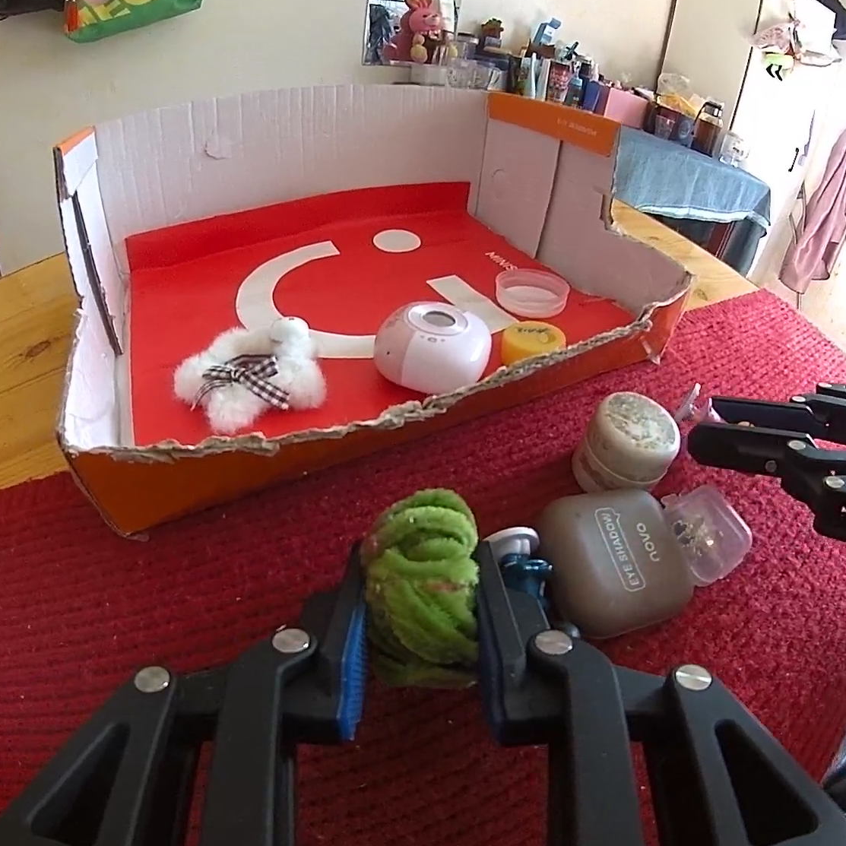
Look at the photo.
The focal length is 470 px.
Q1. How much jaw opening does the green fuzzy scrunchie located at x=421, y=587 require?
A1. 24 millimetres

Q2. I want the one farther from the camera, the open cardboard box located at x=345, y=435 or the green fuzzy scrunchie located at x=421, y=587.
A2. the open cardboard box

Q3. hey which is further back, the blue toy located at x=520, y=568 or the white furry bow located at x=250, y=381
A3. the white furry bow

